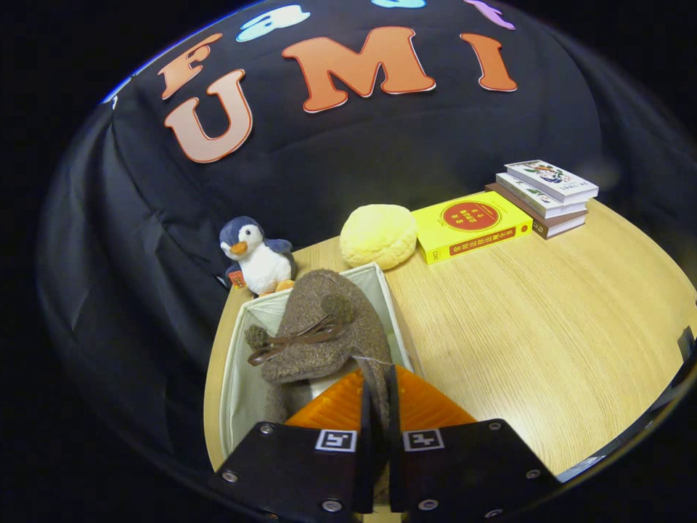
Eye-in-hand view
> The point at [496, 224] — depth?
Along the camera's viewing axis, the point at [496, 224] is 0.422 meters out.
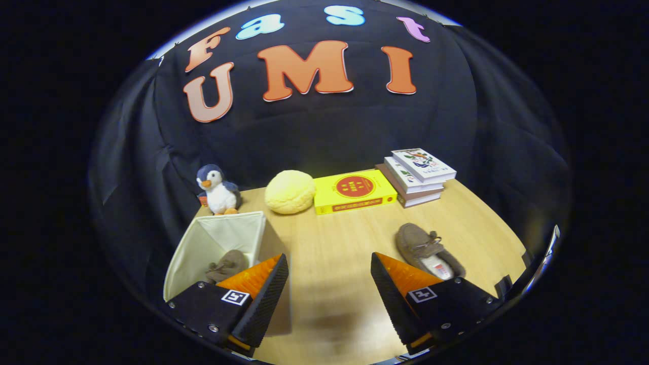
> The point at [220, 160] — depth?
Along the camera's viewing axis, the point at [220, 160] is 0.701 meters out.
